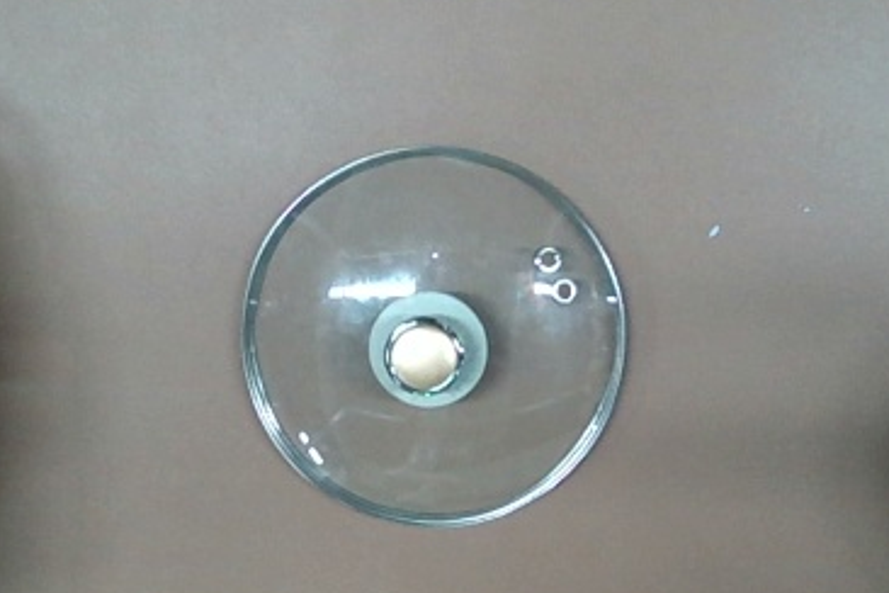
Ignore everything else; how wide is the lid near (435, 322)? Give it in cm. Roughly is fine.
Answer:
24cm
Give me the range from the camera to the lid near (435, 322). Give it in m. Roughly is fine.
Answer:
0.54m
